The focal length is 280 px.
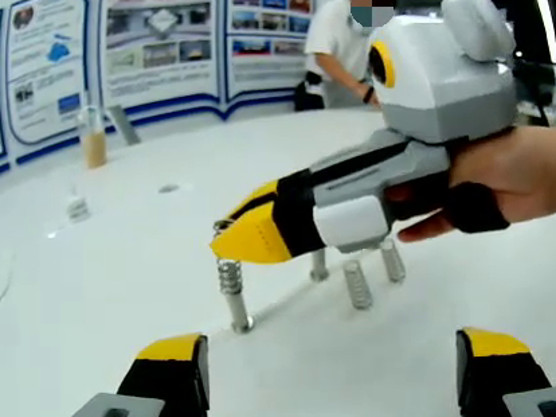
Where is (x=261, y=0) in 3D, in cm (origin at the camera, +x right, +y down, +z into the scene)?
(-22.6, -178.3, 200.3)

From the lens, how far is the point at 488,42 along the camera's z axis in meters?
0.082

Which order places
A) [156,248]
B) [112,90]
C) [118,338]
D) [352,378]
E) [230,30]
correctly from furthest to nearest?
[230,30]
[112,90]
[156,248]
[118,338]
[352,378]

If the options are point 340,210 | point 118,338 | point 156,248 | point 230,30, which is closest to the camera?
point 340,210

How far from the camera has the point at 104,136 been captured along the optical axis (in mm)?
698

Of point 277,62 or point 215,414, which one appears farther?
point 277,62

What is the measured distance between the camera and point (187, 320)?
0.212 meters

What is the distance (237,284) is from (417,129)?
141 millimetres

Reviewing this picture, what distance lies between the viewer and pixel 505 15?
1.970 m

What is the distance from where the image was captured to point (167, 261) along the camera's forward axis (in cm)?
29.0

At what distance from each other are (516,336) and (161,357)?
0.232 meters

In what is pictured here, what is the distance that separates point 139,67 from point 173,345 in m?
2.187

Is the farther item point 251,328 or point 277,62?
point 277,62

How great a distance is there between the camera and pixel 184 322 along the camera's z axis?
0.692 ft

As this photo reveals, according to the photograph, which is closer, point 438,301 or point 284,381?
point 284,381

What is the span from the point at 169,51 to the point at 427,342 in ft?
7.456

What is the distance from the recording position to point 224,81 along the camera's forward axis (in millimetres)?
2164

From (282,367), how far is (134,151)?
2.793ft

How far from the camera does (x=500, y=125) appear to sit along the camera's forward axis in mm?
101

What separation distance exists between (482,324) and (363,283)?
0.355 ft

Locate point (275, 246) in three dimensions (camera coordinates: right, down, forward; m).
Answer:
(-0.001, 0.019, 0.139)

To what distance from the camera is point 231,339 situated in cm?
19.4

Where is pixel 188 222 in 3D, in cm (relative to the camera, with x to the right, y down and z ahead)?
(-11.9, 1.9, 36.6)
